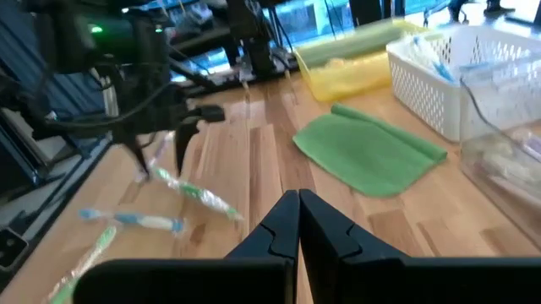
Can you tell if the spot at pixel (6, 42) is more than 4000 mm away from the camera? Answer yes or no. no
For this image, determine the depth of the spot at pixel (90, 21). 251 mm
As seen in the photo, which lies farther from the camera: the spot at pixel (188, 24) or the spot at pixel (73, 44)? the spot at pixel (188, 24)
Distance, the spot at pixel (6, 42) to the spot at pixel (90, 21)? 2742 mm
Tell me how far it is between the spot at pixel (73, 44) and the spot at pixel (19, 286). 304 mm
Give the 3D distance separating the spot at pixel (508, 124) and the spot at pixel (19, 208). 2830 mm
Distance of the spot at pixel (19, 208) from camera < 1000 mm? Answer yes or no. no
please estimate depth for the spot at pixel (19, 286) 331 mm
